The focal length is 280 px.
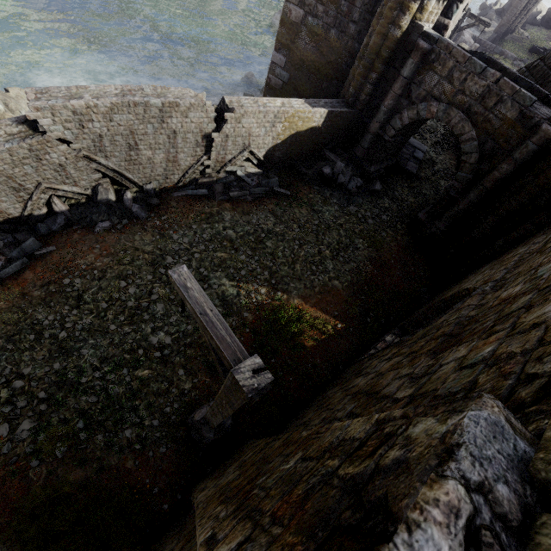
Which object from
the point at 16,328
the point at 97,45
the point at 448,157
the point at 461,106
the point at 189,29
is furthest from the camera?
the point at 189,29

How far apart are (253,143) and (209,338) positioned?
342 inches

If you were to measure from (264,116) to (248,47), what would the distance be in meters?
19.5

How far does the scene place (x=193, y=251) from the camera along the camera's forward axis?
850 cm

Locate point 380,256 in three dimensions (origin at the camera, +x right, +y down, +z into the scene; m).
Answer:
(3.90, -0.72, 10.27)

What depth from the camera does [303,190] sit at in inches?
435

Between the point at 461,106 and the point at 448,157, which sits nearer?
the point at 461,106

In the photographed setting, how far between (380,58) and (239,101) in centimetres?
512

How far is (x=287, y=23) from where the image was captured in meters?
11.2

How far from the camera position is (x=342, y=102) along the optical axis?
36.0 ft

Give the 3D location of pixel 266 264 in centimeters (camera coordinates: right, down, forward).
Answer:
(-29, -35, 888)

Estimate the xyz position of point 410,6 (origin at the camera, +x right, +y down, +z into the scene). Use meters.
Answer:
(4.06, -8.11, 8.30)

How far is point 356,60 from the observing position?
10.1 m

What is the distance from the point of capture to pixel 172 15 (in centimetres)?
2244

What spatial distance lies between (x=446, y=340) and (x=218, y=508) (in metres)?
3.39

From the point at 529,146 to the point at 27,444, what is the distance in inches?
557

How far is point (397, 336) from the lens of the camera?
780 cm

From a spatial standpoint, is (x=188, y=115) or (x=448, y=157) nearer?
(x=188, y=115)

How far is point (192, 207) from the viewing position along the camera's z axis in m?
9.34

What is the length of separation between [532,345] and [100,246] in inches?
364

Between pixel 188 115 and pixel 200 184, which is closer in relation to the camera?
pixel 188 115

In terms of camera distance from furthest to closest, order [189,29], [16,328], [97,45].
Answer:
[189,29] → [97,45] → [16,328]

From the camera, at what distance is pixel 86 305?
23.0 feet
